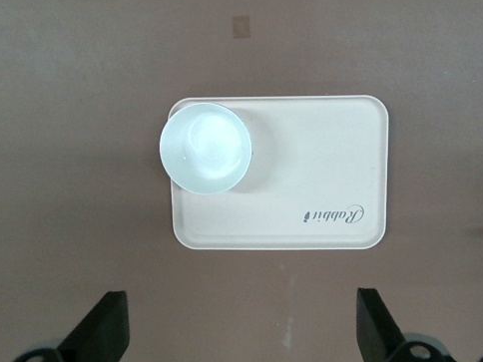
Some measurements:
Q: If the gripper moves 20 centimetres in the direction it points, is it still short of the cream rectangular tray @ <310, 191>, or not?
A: Yes.
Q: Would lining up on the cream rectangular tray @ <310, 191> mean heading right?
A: Yes.
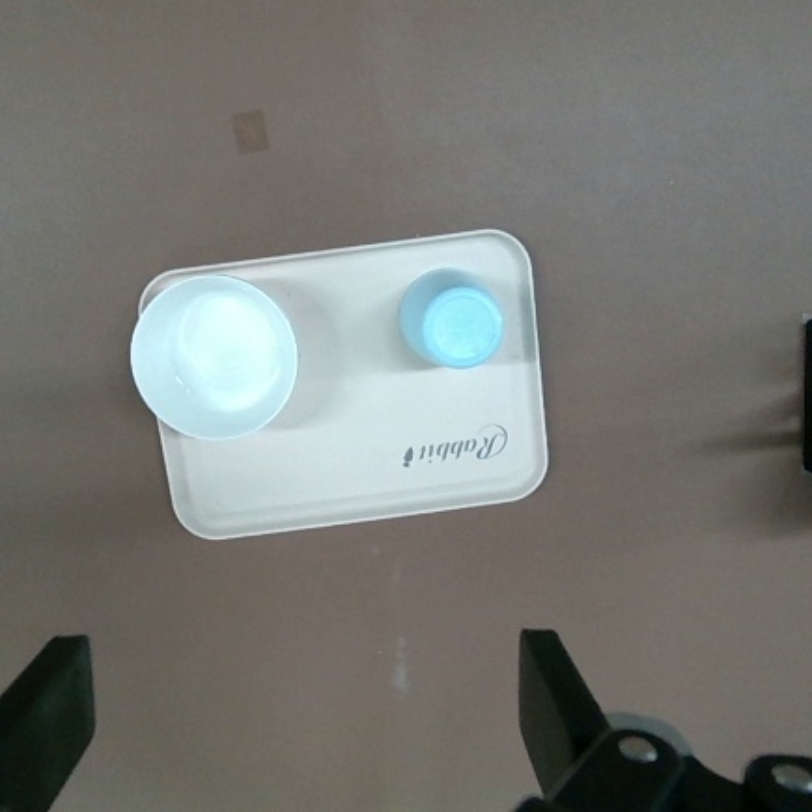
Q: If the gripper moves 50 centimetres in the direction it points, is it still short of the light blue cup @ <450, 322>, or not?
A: No.
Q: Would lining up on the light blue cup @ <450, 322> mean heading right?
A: Yes.
